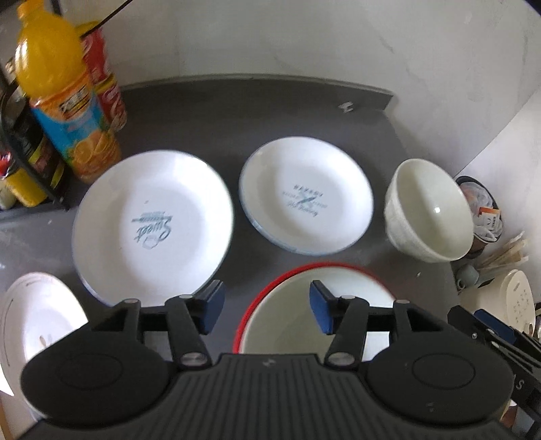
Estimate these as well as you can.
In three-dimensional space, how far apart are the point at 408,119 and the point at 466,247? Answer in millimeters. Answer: around 406 mm
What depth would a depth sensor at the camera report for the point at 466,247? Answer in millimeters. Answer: around 263 mm
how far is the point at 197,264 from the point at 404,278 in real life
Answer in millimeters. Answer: around 280 mm
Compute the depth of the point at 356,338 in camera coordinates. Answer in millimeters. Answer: around 69 mm
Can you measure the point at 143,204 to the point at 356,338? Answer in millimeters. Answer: around 312 mm
